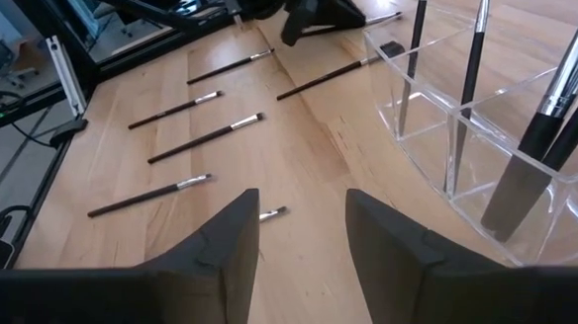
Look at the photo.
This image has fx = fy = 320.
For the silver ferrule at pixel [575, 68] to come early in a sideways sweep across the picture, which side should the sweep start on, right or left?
right
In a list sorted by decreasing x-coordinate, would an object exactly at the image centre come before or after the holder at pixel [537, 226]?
after
